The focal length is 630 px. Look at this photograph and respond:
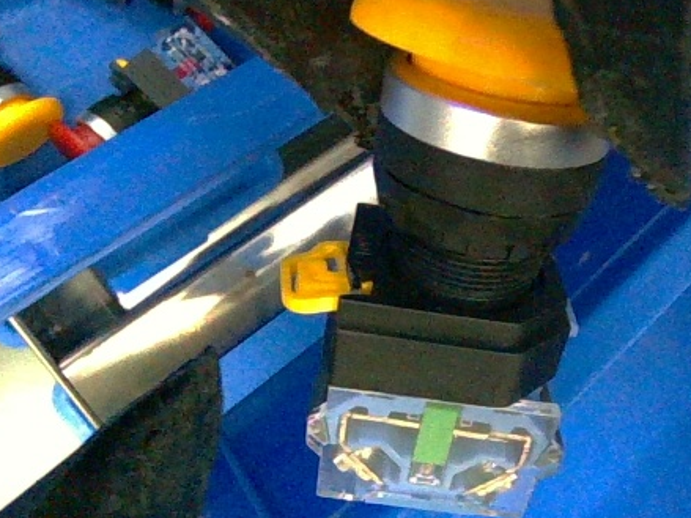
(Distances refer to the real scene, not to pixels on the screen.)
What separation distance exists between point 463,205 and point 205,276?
21.6cm

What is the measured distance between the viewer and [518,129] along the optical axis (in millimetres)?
66

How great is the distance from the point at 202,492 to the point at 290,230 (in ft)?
0.65

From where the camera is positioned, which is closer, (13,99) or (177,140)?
(177,140)

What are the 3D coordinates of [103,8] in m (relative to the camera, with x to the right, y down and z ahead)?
(-0.107, -0.111, 0.283)

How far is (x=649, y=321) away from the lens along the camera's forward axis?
170 millimetres

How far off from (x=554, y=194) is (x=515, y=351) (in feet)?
0.11

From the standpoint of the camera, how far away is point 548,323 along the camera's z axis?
10.1 cm

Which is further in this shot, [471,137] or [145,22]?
[145,22]

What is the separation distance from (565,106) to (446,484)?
86 millimetres

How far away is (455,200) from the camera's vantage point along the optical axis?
0.07 m

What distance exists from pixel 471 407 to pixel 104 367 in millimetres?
194

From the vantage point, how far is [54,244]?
127 millimetres

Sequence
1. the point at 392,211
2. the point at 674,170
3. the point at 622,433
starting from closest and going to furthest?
the point at 674,170
the point at 392,211
the point at 622,433

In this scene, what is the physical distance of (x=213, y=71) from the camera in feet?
0.90

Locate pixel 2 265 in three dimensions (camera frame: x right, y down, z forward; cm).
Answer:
(-6.5, 0.1, 12.5)

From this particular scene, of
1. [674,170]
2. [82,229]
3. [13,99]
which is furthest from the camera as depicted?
[13,99]

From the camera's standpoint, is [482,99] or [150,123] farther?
[150,123]

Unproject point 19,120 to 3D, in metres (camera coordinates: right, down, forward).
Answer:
(-0.122, -0.053, 0.246)

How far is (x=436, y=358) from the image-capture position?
10.2 centimetres

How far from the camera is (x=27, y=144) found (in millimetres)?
260

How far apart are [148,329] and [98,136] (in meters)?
0.08

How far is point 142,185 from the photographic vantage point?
0.434ft
